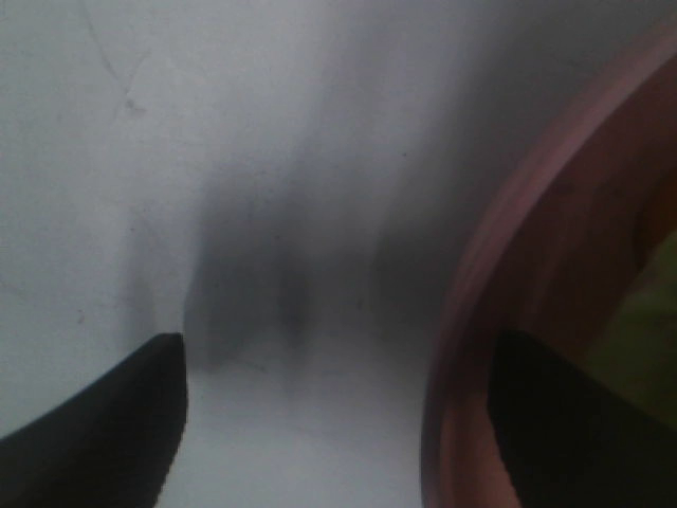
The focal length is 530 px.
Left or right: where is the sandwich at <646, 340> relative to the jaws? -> The sandwich at <646, 340>? right.
